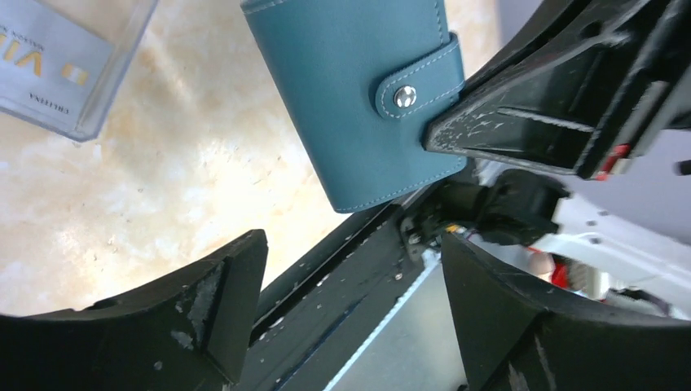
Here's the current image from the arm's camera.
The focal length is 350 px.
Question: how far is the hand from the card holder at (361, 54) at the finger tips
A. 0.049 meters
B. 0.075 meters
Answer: B

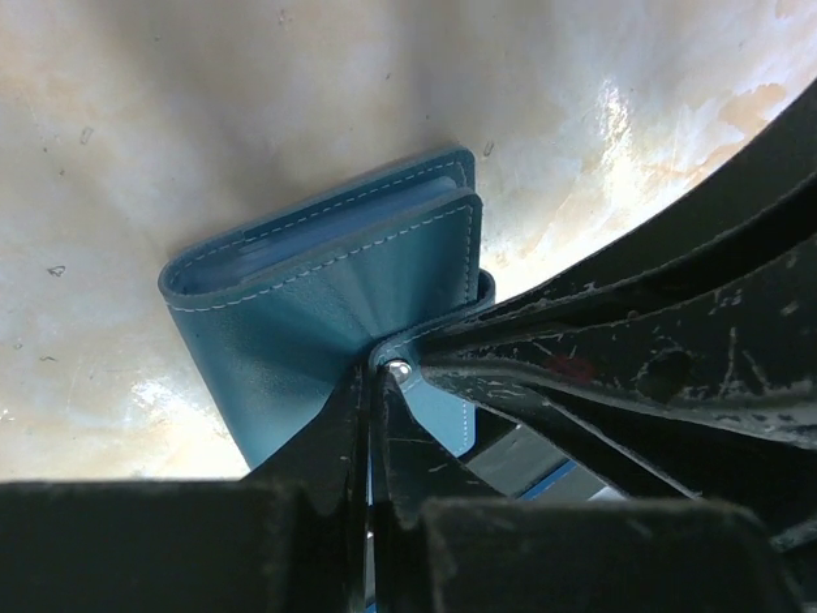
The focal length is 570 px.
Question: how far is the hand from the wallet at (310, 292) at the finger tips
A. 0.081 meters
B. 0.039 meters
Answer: B

